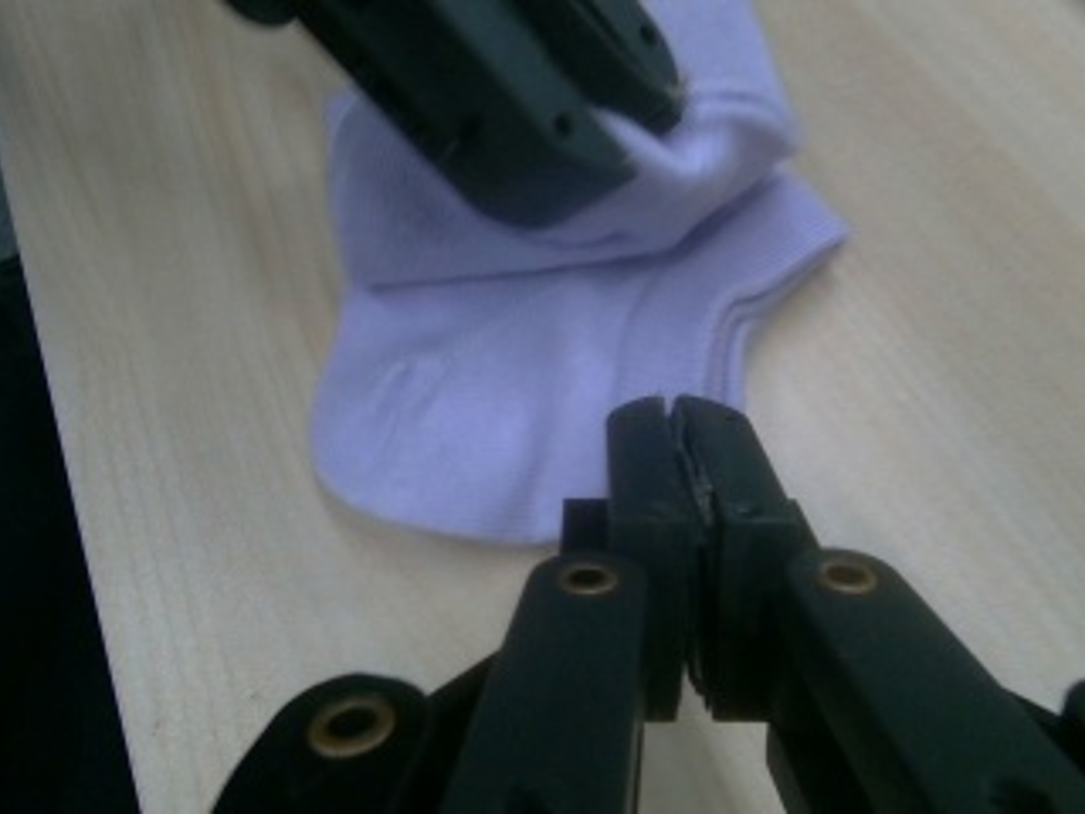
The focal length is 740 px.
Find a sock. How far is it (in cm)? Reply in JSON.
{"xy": [510, 327], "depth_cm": 12.4}
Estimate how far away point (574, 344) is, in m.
0.119
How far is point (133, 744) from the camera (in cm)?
11.7
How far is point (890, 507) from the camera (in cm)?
12.4
